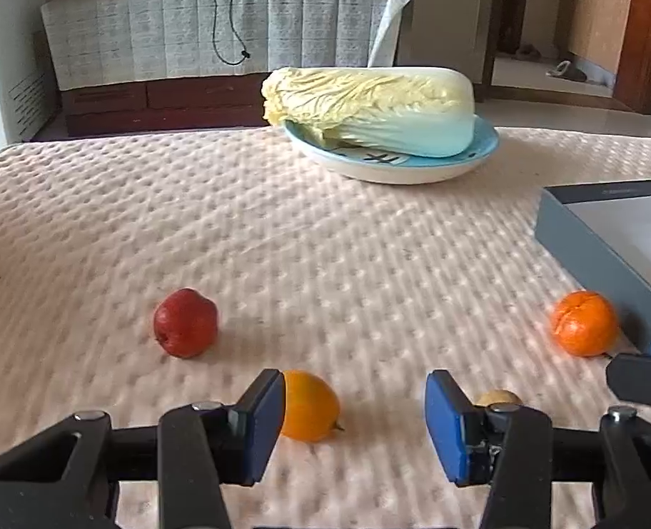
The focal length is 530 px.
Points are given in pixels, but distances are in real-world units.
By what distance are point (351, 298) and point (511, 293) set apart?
10.6 cm

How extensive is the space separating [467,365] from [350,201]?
0.630 ft

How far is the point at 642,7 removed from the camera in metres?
2.182

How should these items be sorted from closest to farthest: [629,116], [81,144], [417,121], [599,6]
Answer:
[417,121], [81,144], [629,116], [599,6]

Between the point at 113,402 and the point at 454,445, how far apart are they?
19.7cm

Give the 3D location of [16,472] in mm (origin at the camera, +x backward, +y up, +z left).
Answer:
(-74, -35, 52)

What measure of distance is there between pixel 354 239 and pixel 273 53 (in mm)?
1484

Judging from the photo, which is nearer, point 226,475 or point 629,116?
point 226,475

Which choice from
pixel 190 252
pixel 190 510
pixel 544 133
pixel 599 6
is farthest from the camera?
pixel 599 6

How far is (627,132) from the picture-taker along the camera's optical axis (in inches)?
85.92

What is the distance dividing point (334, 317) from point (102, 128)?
68.44 inches

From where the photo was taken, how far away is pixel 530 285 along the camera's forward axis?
13.42 inches

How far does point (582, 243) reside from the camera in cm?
33.2

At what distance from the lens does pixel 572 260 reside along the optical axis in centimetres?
34.6

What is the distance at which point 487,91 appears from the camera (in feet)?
7.432

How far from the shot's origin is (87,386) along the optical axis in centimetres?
25.6

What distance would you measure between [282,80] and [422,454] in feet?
1.199

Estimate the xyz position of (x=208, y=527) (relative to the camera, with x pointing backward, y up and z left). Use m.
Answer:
(-0.063, -0.035, 0.016)

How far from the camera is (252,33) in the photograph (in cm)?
163.2

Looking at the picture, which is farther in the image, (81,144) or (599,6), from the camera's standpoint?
(599,6)

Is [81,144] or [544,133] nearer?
[81,144]

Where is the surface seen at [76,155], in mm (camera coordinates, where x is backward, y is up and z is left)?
(-497, 110, 256)

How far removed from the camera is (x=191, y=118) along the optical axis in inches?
68.92
